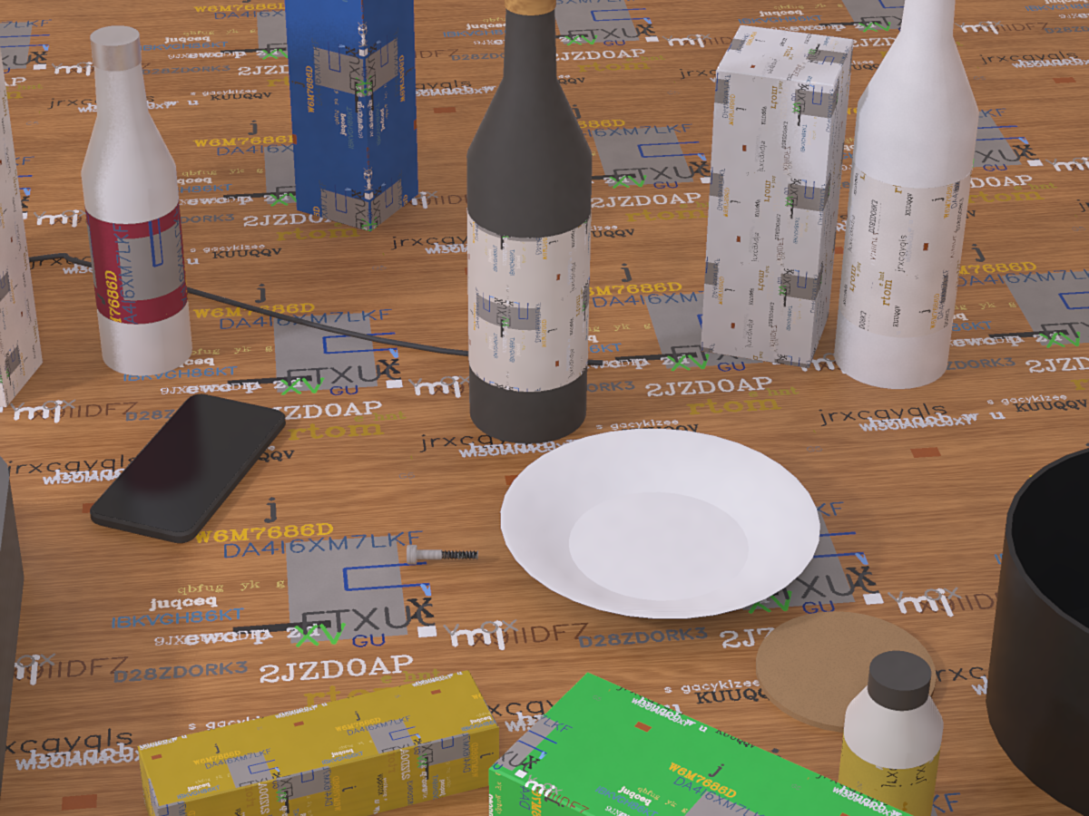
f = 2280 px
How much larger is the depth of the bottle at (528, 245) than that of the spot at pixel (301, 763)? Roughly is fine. 0.2 m.
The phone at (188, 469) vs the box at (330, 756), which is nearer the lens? The box.
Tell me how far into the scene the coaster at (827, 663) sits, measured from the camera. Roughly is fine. 1.3 m.
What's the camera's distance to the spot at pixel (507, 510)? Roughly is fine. 1.4 m.
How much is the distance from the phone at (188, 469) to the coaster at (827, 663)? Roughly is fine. 0.4 m.
